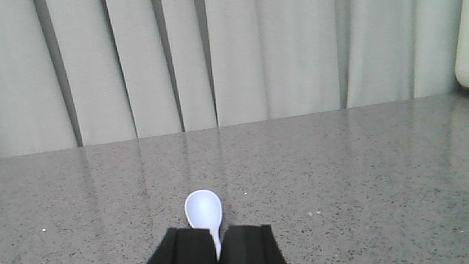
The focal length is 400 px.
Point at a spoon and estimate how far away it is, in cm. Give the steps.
Position in the image: (203, 205)
Opposite edges: (190, 224), (219, 224)
Size in the image = 219 - 190 = 29 px
Actual size ~ 2.9 cm
Depth = focal length * actual size / size in the image = 400 * 2.9 / 29 = 40.0 cm
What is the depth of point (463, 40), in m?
0.667
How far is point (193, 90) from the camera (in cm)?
68.7
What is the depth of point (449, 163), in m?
0.461
